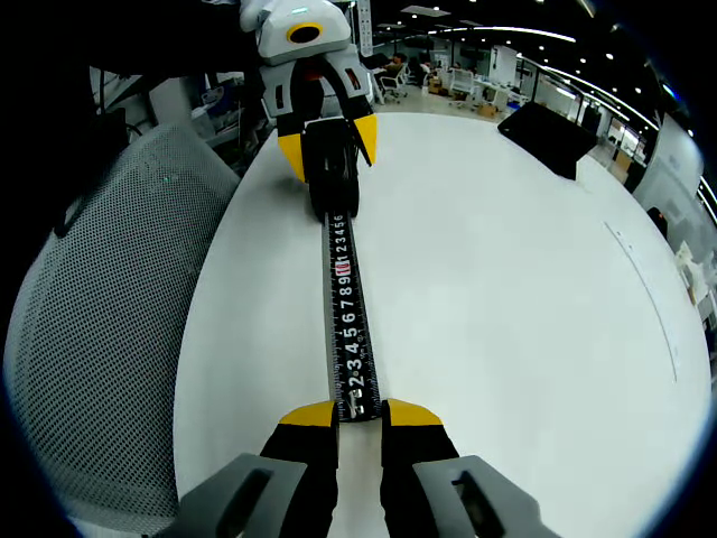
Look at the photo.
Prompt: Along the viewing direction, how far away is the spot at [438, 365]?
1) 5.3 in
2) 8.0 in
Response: 1)

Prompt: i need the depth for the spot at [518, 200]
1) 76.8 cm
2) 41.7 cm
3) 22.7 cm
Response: 3)

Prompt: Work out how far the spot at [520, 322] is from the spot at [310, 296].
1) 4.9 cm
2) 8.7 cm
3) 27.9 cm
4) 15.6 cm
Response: 4)

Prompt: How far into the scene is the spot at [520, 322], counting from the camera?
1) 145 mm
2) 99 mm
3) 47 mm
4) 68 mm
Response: 1)

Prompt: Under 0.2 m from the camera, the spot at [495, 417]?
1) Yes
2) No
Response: 1)

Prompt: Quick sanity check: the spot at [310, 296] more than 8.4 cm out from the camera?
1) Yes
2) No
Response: 1)

